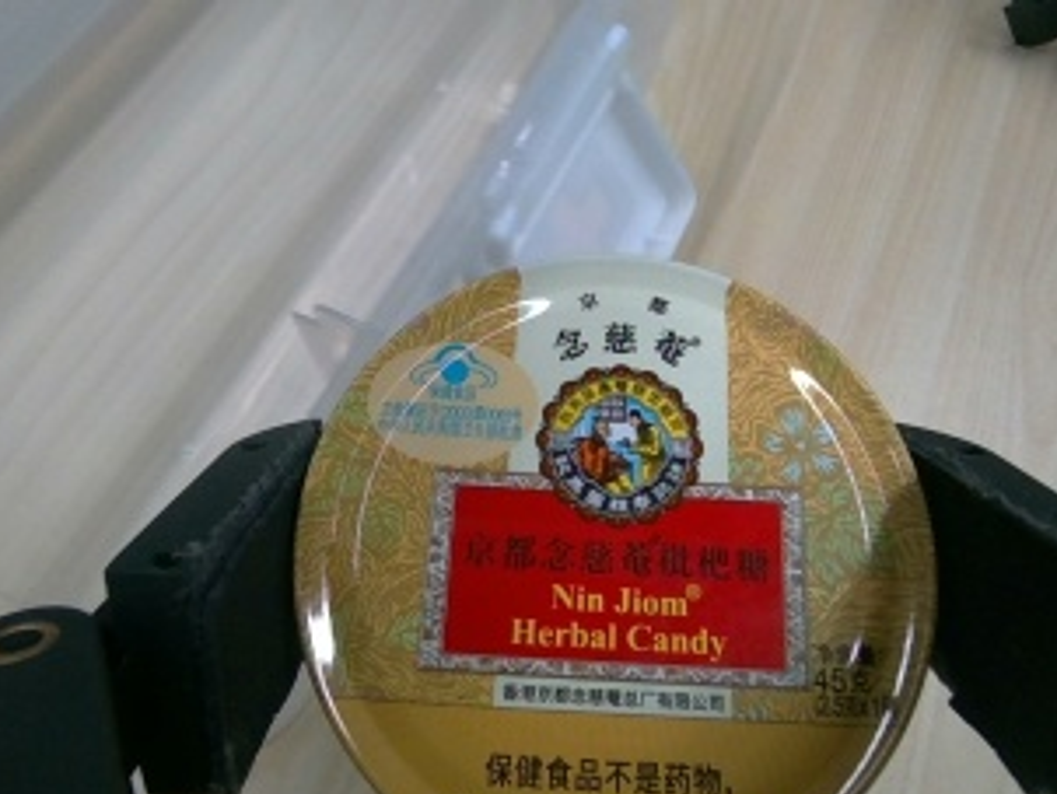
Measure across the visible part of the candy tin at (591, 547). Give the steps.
Actual span ≈ 6.5 cm
Endpoints: (298, 544), (928, 552)
Apparent span = √((928 − 298)² + (552 − 544)²) = 630 px
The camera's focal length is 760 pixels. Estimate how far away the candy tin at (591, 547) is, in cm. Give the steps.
Depth = focal length × actual span ÷ apparent span = 760 × 6.5 ÷ 630 = 7.8 cm
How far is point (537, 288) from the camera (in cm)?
8.4
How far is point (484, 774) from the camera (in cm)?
7.3
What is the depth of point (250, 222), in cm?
26.4
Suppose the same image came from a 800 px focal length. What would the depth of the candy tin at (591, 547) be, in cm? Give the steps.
Depth = focal length × actual span ÷ apparent span = 800 × 6.5 ÷ 630 = 8.3 cm
